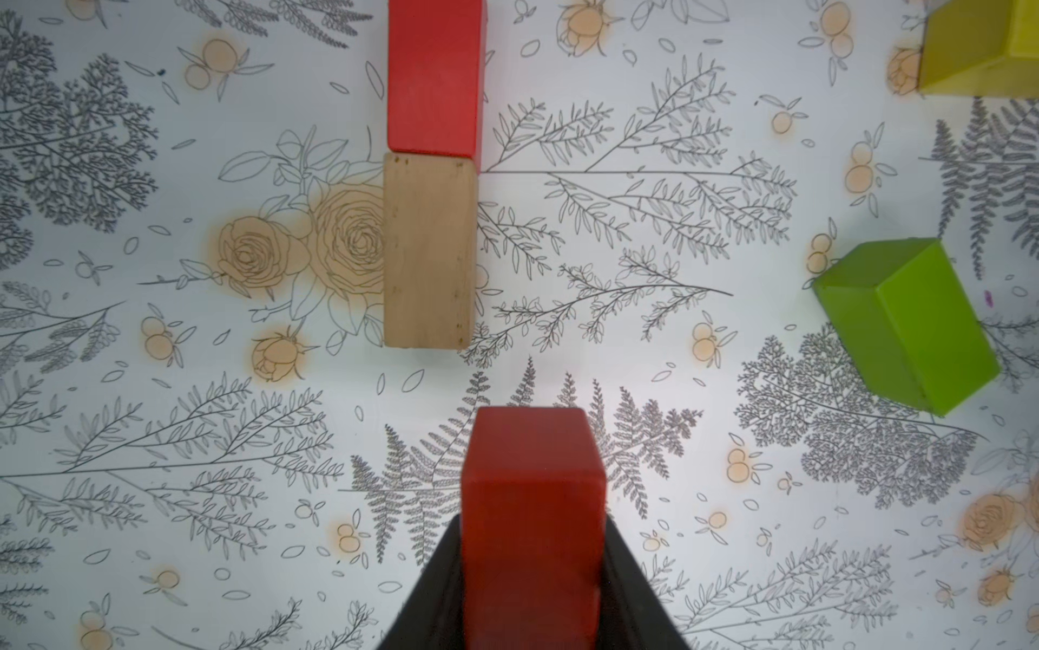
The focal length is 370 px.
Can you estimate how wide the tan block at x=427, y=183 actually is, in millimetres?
30mm.

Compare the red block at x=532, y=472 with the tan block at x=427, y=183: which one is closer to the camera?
The red block.

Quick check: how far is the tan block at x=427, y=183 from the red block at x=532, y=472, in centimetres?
9.1cm.

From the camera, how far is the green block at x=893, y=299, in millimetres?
136mm.

